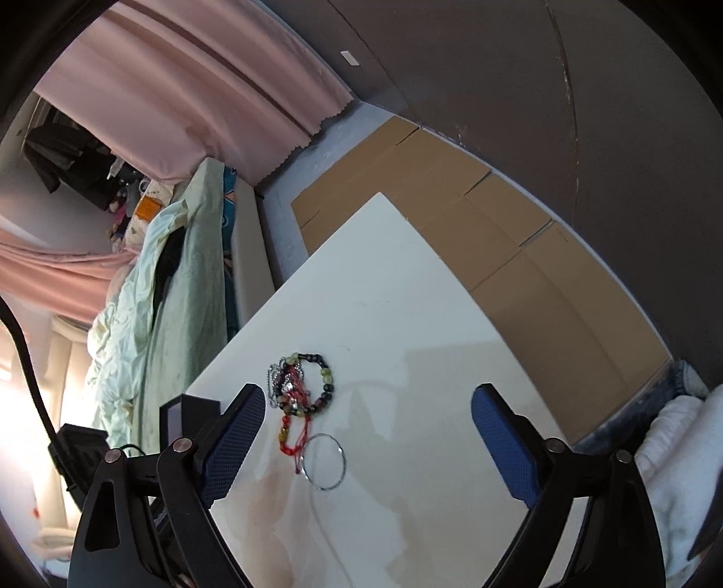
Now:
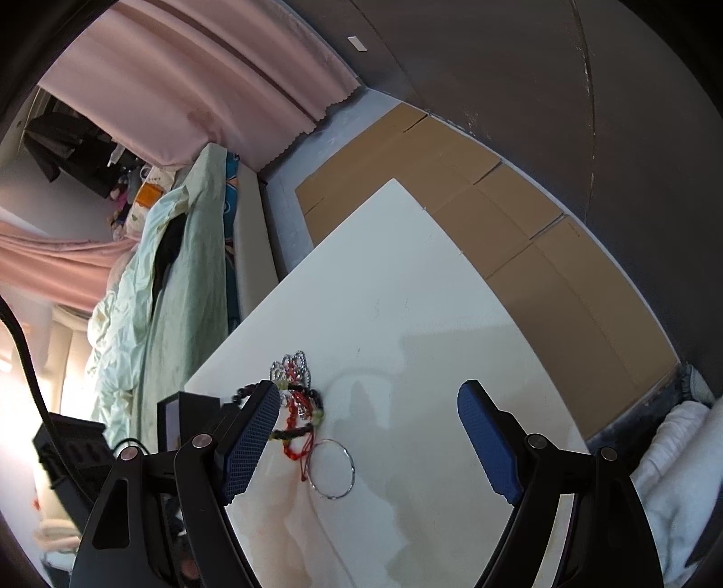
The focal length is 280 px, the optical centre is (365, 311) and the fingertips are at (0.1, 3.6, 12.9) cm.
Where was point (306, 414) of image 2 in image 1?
[300, 412]
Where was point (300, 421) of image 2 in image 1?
[295, 419]
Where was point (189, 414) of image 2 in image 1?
[190, 417]
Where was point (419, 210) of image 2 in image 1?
[406, 225]
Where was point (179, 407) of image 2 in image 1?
[181, 410]
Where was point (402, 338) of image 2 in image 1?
[396, 350]
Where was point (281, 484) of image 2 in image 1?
[276, 481]
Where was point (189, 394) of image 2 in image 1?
[191, 397]
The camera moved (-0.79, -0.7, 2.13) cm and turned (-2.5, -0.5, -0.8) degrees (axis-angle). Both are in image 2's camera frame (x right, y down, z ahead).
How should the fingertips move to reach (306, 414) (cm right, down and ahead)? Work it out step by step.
Same point in image 1: (300, 412)
Lens distortion: small
Corrected for the turn = (300, 412) rotated by (2.5, 0.5, 0.8) degrees = (302, 397)
Parallax in y = 397 − 414 = -17 px
Pixels from centre = 397 − 311 = 86 px
Depth = (focal length × move down − pixels from centre × move ahead) ÷ parallax = (280 × (-0.7) − 86 × 2.13) ÷ (-17) = (-196 − 183.18) ÷ (-17) = -379.18 ÷ (-17) = 22.3 cm
Right of the camera ≈ -5.1 cm
Down from the camera ≈ 8.8 cm
From the fingertips = (right, down, depth) − fingertips = (-5.1, 8.8, 22.3) − (0.1, 3.6, 12.9) = (-5.2, 5.2, 9.4) cm
Between the fingers? no
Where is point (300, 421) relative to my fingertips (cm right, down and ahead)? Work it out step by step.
Same point in image 1: (295, 419)
Lens distortion: small
Corrected for the turn = (295, 419) rotated by (2.5, 0.5, 0.8) degrees = (297, 404)
Parallax in y = 404 − 421 = -17 px
Pixels from centre = 404 − 311 = 93 px
Depth = (focal length × move down − pixels from centre × move ahead) ÷ parallax = (280 × (-0.7) − 93 × 2.13) ÷ (-17) = (-196 − 198.09) ÷ (-17) = -394.09 ÷ (-17) = 23.2 cm
Right of the camera ≈ -5.8 cm
Down from the camera ≈ 9.8 cm
From the fingertips = (right, down, depth) − fingertips = (-5.8, 9.8, 23.2) − (0.1, 3.6, 12.9) = (-5.9, 6.2, 10.3) cm
Between the fingers? no
